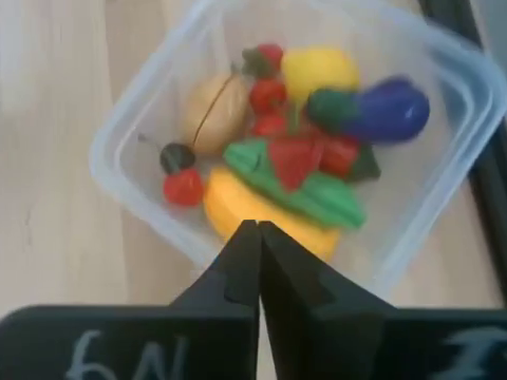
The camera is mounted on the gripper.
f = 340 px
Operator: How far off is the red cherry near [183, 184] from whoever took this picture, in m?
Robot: 0.219
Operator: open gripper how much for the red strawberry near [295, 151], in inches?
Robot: 1.3
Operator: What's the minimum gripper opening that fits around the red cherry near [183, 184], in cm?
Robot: 2.7
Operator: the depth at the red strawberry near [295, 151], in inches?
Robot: 7.9
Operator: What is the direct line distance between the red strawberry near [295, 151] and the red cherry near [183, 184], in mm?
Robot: 73
